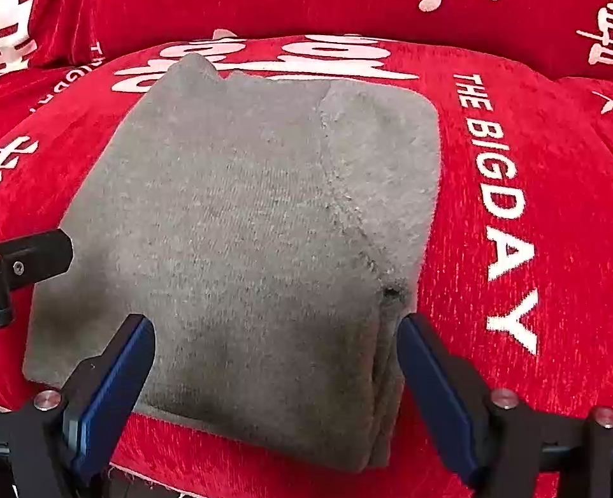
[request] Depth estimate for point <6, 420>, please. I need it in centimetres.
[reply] Close to 6.4 cm.
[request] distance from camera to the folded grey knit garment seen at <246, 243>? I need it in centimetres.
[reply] Around 17.7 cm.
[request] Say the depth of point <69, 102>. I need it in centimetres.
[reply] 40.5 cm from the camera.
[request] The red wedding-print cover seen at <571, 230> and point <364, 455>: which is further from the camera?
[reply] The red wedding-print cover seen at <571, 230>, it's more distant.
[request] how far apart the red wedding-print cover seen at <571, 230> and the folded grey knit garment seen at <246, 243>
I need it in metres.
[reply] Looks like 0.219 m.
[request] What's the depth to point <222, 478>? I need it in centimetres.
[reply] Roughly 20.9 cm.
